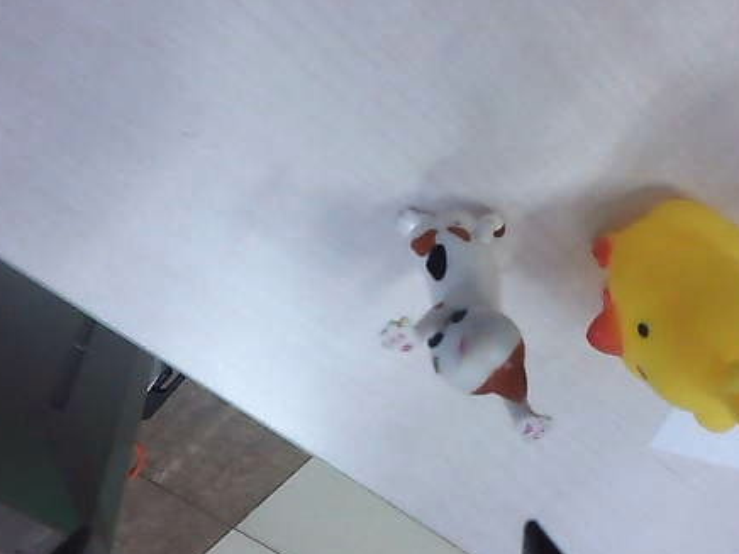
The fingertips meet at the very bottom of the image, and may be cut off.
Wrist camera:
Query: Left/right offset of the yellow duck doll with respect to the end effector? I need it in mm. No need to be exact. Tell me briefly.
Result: Maybe 72 millimetres to the right.
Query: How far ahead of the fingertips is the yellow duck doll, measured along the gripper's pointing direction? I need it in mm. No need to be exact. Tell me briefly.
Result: Roughly 69 millimetres.
